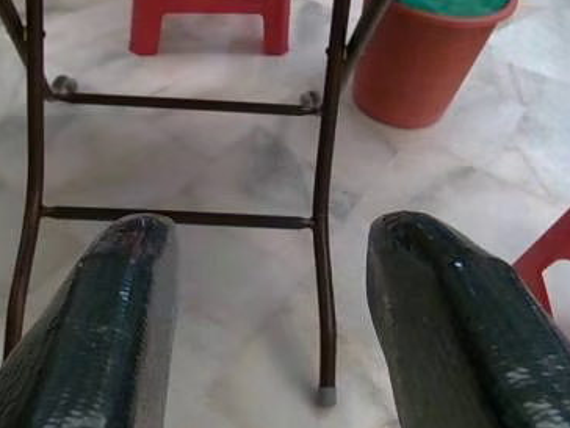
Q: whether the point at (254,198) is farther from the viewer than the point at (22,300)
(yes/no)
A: yes
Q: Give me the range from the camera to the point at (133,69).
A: 121.4 cm
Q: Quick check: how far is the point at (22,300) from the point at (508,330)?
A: 78.2 cm
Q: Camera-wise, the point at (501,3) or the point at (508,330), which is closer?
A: the point at (508,330)
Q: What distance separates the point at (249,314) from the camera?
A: 92.2 cm
